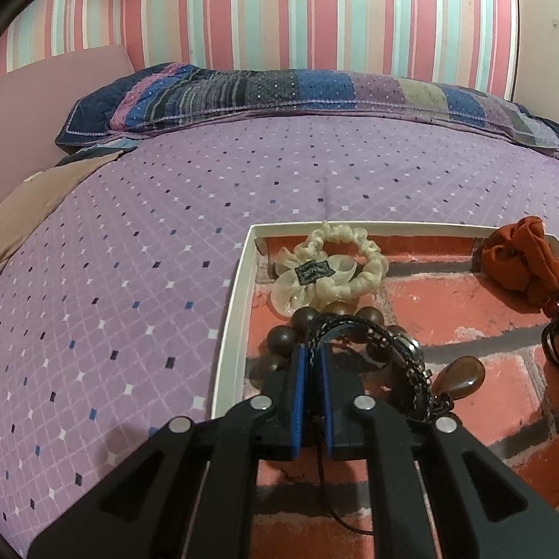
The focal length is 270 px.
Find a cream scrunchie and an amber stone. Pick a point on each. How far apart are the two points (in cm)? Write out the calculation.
Cream scrunchie: at (289, 296), depth ≈ 17.8 cm
Amber stone: at (461, 377), depth ≈ 13.3 cm
Offset across the image ≈ 11.5 cm
Depth offset = 17.8 − 13.3 = 4.5 cm
Total distance = √(offset across the image² + depth offset²) = √(11.5² + 4.5²) = 12.3 cm
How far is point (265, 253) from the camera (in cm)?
21.3
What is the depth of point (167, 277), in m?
0.208
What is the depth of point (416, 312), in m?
0.179
